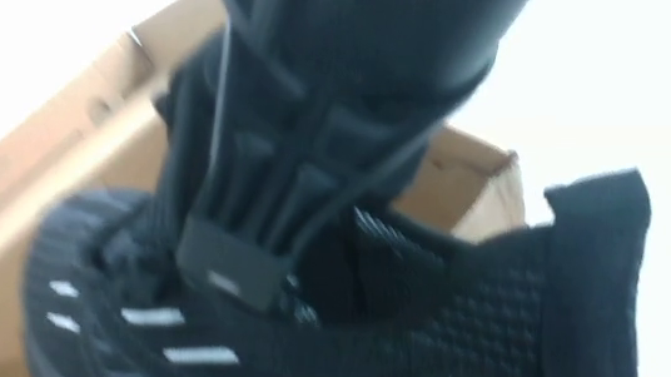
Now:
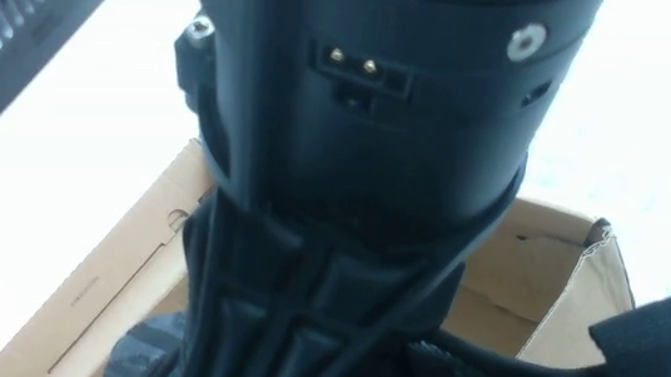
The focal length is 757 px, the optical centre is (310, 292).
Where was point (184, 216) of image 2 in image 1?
[103, 105]
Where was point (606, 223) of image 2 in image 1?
[515, 155]
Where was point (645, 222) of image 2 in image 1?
[543, 171]
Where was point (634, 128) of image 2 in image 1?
[545, 86]
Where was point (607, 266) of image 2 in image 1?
[511, 194]
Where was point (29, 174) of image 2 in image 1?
out of view
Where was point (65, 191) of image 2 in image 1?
out of view
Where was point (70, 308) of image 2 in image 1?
out of view
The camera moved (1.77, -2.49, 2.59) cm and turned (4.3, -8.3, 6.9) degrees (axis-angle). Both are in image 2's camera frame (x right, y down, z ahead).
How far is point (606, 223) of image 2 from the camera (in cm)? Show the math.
Same point in image 1: (515, 155)
Lens distortion: small
Corrected for the turn = (515, 155) rotated by (-4.3, 8.3, -6.9) degrees = (619, 176)
Parallax in y = 176 − 223 = -47 px
Pixels from centre = 176 − 292 = -116 px
Depth = (focal length × move down − pixels from centre × move ahead) ÷ parallax = (757 × (-2.49) − (-116) × 2.59) ÷ (-47) = (-1884.93 − (-300.44)) ÷ (-47) = -1584.49 ÷ (-47) = 33.7 cm
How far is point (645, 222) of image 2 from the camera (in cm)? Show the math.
Same point in image 1: (543, 171)
Lens distortion: small
Corrected for the turn = (543, 171) rotated by (-4.3, 8.3, -6.9) degrees = (652, 188)
Parallax in y = 188 − 222 = -34 px
Pixels from centre = 188 − 292 = -104 px
Depth = (focal length × move down − pixels from centre × move ahead) ÷ parallax = (757 × (-2.49) − (-104) × 2.59) ÷ (-34) = (-1884.93 − (-269.36)) ÷ (-34) = -1615.57 ÷ (-34) = 47.5 cm
